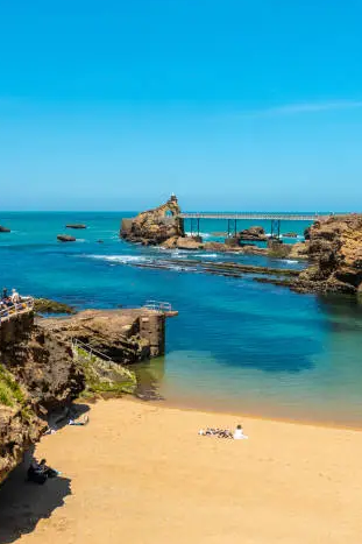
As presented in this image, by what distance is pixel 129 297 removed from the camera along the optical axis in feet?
174

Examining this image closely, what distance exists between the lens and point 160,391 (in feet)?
85.6

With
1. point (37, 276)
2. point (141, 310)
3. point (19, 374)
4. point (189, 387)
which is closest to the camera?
point (19, 374)

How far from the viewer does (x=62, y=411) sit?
2077cm

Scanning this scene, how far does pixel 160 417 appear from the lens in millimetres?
21968

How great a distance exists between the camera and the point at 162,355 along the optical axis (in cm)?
3228

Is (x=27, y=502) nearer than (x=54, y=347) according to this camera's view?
Yes

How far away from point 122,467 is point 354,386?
1543 centimetres

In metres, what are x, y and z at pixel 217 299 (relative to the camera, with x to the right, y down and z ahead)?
(3.73, 2.87, 53.16)

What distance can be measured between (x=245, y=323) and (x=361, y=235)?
2273 centimetres

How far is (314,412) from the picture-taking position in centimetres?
2362

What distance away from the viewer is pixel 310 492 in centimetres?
1580

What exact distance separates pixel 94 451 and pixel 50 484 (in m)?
2.99

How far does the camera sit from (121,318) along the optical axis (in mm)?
31278

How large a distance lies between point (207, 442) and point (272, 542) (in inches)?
251

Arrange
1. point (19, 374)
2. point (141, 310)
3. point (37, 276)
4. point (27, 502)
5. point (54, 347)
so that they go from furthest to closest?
point (37, 276)
point (141, 310)
point (54, 347)
point (19, 374)
point (27, 502)

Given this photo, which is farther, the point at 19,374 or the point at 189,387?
the point at 189,387

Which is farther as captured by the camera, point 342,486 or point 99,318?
point 99,318

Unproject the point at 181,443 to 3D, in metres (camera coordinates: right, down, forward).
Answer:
(0.01, 6.19, 19.11)

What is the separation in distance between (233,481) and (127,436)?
4869 mm

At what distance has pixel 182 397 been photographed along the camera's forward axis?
999 inches

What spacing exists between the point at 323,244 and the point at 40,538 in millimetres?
64524

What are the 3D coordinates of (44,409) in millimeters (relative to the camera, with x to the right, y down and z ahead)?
(-4823, 4865, 18843)
